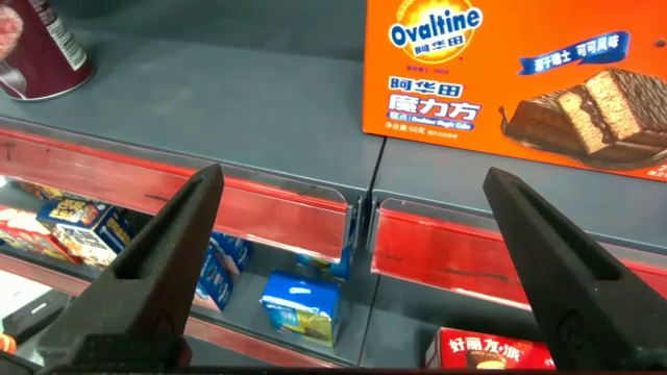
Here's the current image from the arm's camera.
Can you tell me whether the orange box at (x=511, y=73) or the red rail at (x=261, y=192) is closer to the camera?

The orange box.

